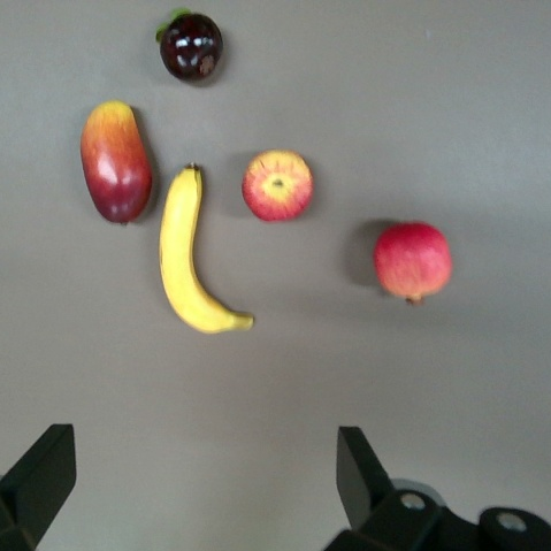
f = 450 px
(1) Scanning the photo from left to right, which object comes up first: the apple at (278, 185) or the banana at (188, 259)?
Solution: the banana
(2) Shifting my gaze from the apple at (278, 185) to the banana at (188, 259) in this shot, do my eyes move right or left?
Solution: left
